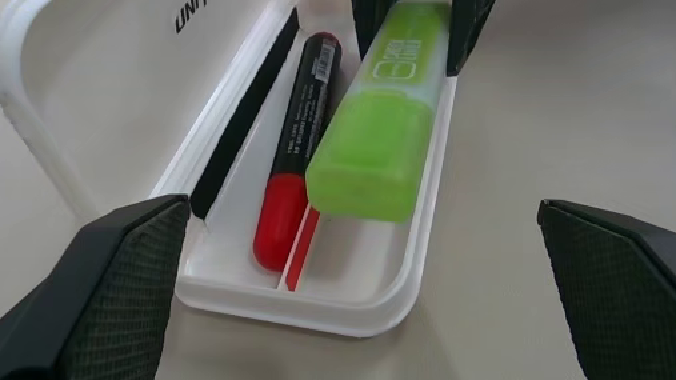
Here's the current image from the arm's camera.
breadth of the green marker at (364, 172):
2.6cm
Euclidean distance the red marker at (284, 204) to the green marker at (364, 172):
6.4cm
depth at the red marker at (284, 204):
18.7cm
